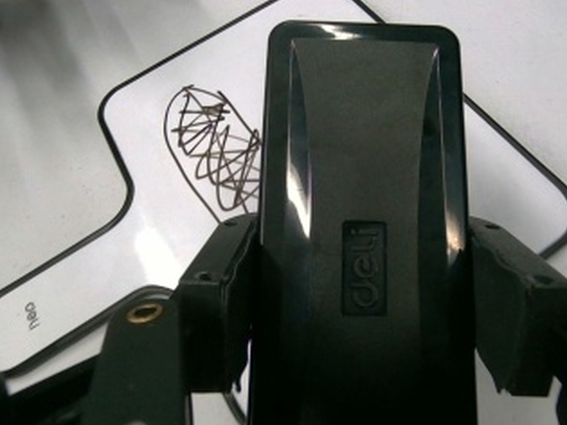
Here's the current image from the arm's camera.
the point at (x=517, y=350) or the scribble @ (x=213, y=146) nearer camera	the point at (x=517, y=350)
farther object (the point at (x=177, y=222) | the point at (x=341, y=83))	the point at (x=177, y=222)
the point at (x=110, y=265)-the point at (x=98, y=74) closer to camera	the point at (x=110, y=265)
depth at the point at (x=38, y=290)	19.0 cm
